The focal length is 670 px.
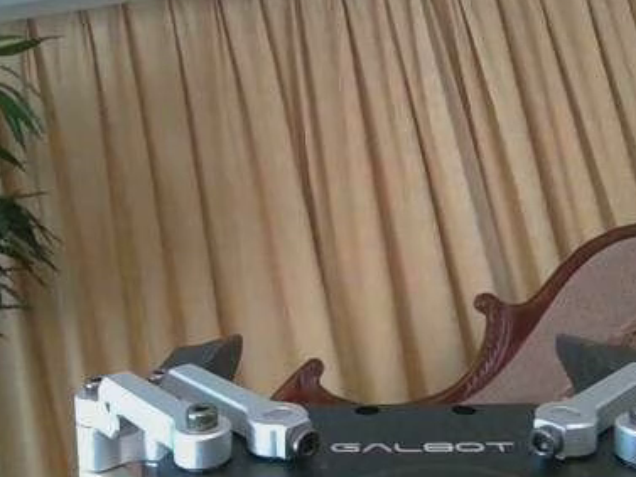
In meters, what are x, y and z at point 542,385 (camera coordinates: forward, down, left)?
(1.922, 0.426, -0.654)

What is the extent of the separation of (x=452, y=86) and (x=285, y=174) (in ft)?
2.498

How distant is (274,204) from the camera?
2.579 metres

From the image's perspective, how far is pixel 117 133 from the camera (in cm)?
259.2

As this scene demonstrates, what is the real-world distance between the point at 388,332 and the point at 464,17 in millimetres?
1322

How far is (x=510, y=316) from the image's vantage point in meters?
2.011

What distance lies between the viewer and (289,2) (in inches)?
104.40

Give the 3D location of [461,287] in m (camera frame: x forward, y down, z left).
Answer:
(2.533, 0.185, -0.550)

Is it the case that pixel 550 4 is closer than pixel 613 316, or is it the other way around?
pixel 613 316

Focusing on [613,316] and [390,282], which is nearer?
[613,316]

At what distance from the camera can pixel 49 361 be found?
252.2cm

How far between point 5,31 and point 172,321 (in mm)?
1297

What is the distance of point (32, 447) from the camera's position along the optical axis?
2.471 m

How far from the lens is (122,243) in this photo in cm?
255.8

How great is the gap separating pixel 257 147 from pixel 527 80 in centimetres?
114.1

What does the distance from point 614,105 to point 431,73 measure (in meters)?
0.791

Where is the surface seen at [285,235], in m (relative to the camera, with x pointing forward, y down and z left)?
(2.564, -0.016, 0.118)

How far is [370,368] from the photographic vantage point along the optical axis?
2.543m

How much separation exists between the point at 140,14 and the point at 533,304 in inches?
72.98

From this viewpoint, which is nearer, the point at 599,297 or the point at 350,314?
the point at 599,297

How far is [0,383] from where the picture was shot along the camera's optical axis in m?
2.495
